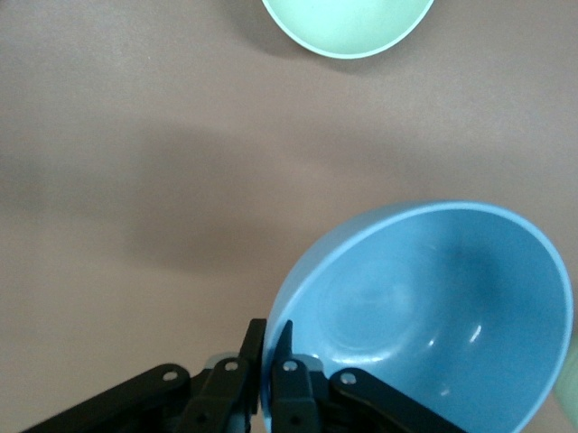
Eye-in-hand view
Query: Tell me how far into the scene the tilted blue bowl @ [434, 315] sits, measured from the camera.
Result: 19.4 centimetres
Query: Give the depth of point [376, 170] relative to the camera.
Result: 34.0 centimetres
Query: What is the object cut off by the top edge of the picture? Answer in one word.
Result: Bowl
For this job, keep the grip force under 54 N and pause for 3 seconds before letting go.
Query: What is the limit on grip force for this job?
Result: Under 54 N
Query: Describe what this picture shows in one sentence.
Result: A black gripper holds the rim of a tilted blue bowl over a plain greyish-beige surface, with a mint-green bowl partly in view at the top.
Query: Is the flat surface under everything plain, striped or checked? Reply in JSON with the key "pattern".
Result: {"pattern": "plain"}
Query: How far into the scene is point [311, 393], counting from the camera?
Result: 9.9 centimetres
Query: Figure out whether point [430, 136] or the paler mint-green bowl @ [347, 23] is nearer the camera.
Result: The paler mint-green bowl @ [347, 23]
